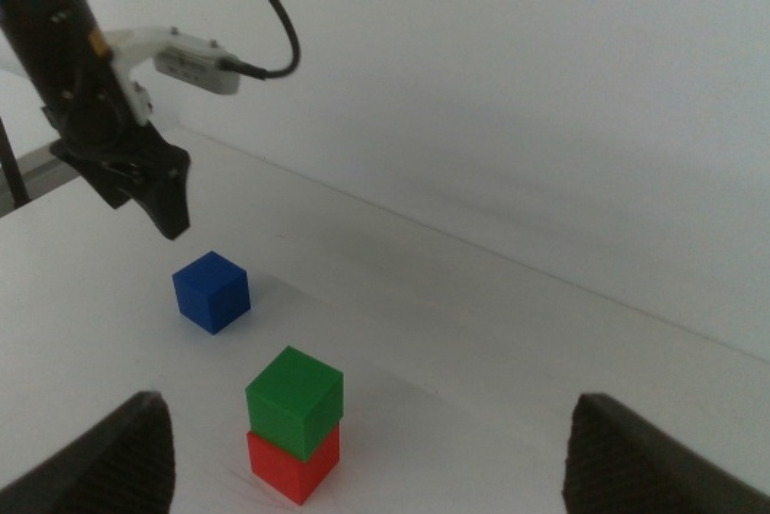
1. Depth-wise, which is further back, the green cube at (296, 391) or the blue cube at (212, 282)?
The blue cube
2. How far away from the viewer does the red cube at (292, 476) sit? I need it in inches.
About 19.1 inches
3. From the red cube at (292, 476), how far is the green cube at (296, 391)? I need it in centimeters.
About 8.0 centimeters
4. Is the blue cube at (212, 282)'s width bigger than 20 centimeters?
Nope
